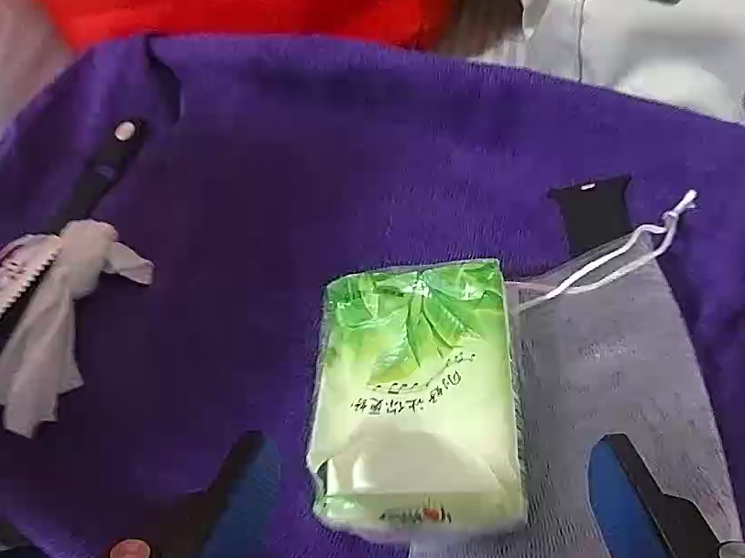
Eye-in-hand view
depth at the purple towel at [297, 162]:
23 cm
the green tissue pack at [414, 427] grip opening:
6 cm
